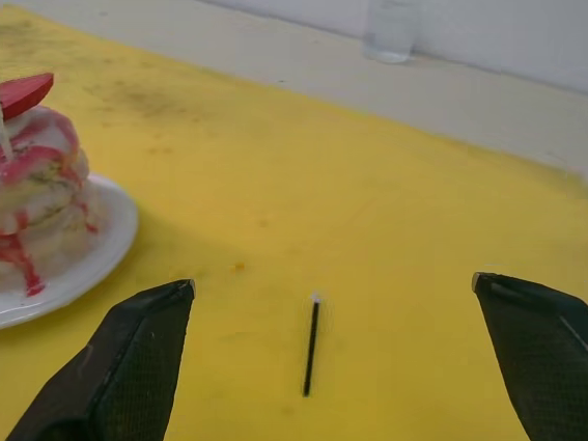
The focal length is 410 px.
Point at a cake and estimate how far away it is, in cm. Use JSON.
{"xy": [35, 223], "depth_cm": 17.2}
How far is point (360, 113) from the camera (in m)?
0.37
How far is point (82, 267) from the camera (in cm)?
19.5
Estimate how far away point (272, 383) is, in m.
0.17
